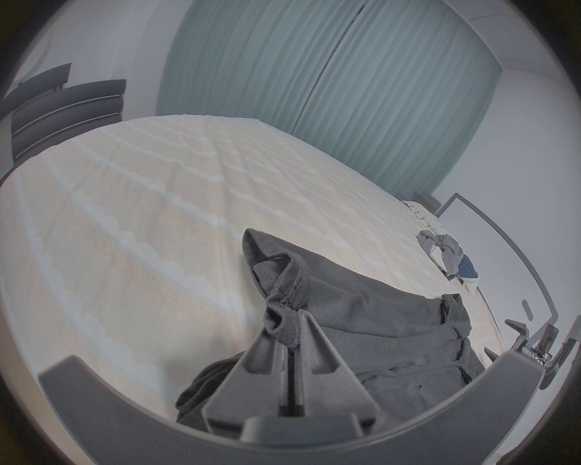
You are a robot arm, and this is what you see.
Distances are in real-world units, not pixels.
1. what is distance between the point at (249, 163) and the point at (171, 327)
~0.330 metres
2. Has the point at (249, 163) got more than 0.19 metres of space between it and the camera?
Yes
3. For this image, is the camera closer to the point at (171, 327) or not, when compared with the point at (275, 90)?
Yes
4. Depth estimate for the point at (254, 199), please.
~0.236 metres
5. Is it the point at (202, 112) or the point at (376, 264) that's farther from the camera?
The point at (202, 112)
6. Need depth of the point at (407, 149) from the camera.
~1.215 metres
